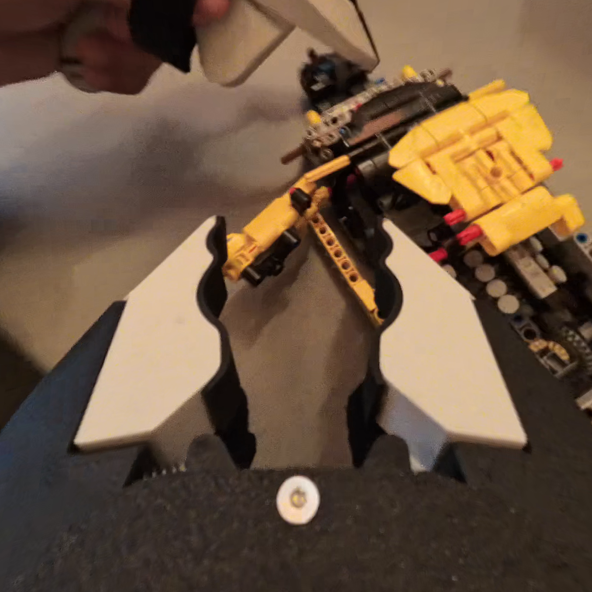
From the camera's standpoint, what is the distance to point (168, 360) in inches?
3.07

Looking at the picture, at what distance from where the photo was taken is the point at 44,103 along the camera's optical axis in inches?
9.24

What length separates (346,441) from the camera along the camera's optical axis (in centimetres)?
18.7

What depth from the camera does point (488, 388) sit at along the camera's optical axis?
0.07 meters

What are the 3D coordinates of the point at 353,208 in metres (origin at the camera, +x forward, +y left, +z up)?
(0.178, -0.030, 0.047)

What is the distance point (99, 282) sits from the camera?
210 mm

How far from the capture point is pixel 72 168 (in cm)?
22.4

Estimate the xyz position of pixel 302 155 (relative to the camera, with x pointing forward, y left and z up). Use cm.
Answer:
(21.5, -0.5, 9.1)

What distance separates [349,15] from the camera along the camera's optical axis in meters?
0.13

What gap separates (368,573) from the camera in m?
0.05

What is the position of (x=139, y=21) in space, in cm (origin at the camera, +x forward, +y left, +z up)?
(12.2, 5.9, 10.4)

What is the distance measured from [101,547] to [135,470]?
12mm

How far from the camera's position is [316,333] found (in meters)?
0.20

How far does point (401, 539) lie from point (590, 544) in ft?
0.09

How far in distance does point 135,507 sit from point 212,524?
0.037 ft

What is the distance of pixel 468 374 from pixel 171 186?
0.667 feet
